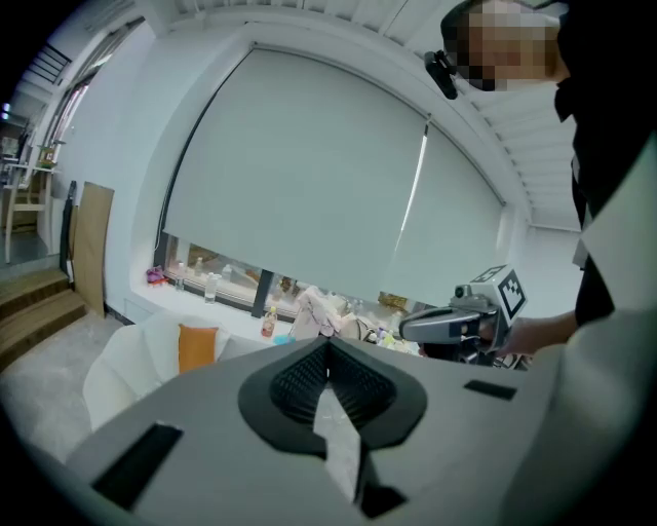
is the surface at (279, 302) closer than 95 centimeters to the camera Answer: no
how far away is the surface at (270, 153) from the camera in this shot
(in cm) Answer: about 87.8 centimeters
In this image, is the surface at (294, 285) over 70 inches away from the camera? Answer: no
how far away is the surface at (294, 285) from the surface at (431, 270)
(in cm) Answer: about 122.4 centimeters
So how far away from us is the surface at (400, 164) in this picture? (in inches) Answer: about 41.0 inches
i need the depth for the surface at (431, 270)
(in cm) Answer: about 125.9 centimeters
